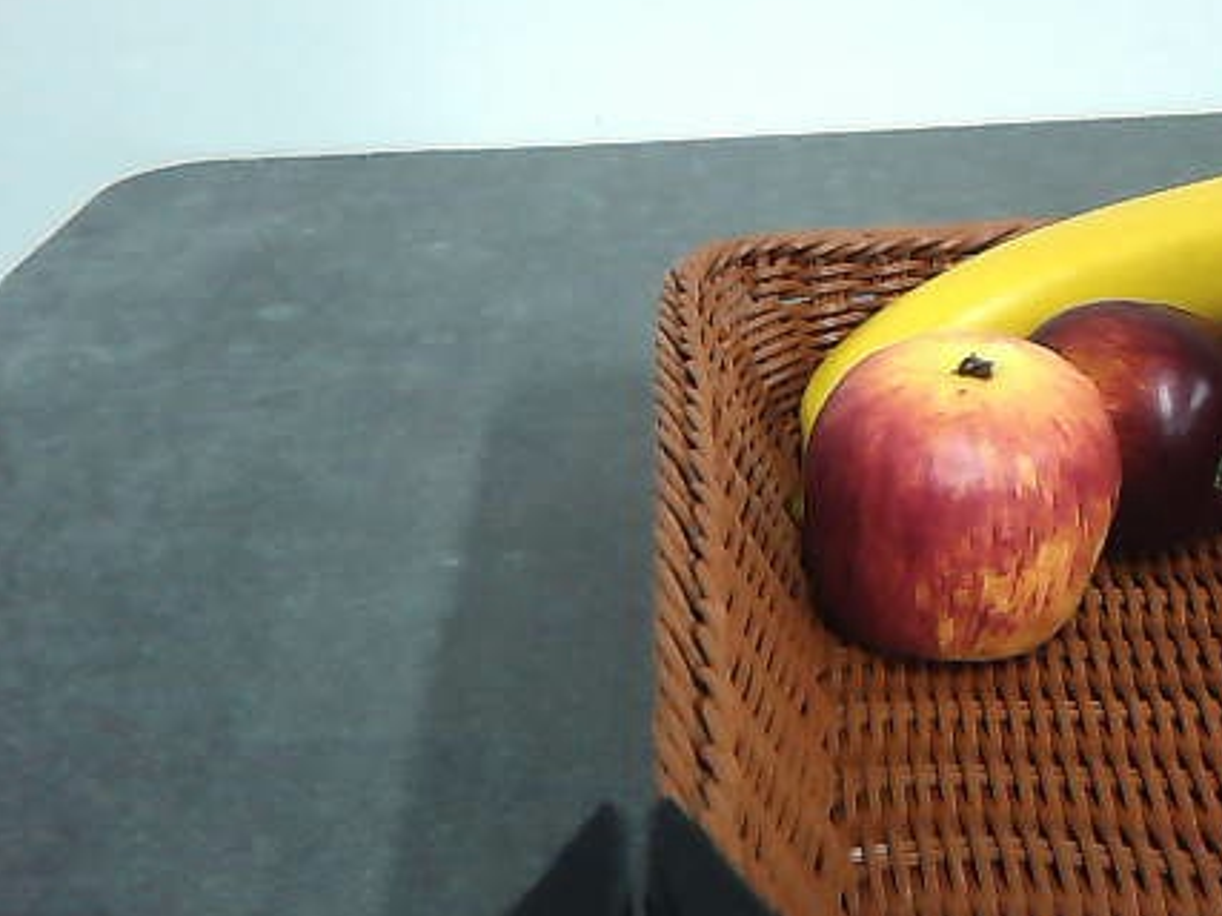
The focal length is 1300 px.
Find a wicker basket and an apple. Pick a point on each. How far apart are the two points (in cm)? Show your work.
Wicker basket: at (1186, 868), depth ≈ 25.7 cm
Apple: at (957, 462), depth ≈ 27.2 cm
Difference in the image plane ≈ 9.1 cm
Depth difference = 27.2 - 25.7 = 1.5 cm
Distance = sqrt(difference in the image plane^2 + depth difference^2) = sqrt(9.1^2 + 1.5^2) = 9.2 cm
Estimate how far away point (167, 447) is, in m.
0.439
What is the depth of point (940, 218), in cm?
58.8
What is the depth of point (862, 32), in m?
0.664
